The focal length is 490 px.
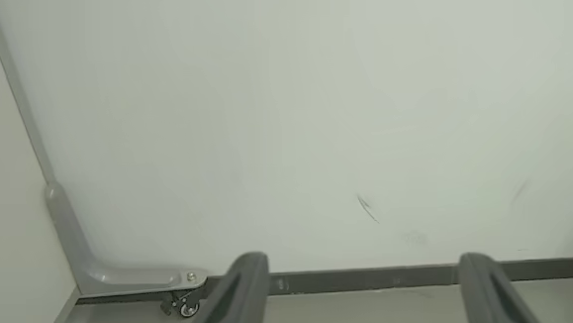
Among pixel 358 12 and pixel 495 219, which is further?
pixel 495 219

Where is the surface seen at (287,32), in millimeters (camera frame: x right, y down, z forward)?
(3, -181, 711)

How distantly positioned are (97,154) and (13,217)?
0.150 meters

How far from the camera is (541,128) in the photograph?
0.733 metres

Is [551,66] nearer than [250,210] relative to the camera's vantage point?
Yes

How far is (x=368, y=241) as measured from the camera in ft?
2.802

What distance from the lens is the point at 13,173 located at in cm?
73.8

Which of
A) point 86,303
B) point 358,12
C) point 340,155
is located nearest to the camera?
point 358,12

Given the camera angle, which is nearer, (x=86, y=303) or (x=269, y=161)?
(x=269, y=161)

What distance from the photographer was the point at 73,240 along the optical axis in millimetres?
841

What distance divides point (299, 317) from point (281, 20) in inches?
19.21

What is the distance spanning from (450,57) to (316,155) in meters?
0.256

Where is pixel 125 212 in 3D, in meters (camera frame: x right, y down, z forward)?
(-0.264, 0.087, 0.859)

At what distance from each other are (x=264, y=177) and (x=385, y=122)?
0.711 ft

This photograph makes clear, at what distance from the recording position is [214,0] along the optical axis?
2.307 ft

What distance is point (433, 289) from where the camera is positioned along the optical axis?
2.794 feet

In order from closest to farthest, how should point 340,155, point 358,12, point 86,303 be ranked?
1. point 358,12
2. point 340,155
3. point 86,303

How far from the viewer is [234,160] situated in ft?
2.638

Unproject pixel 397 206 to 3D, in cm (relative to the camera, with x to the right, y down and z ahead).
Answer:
(19.0, 7.8, 82.0)

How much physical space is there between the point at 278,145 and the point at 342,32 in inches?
7.94

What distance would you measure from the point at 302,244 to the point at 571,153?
48.8 centimetres

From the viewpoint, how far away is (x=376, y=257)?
86.9cm

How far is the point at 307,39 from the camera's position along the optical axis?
0.713 metres
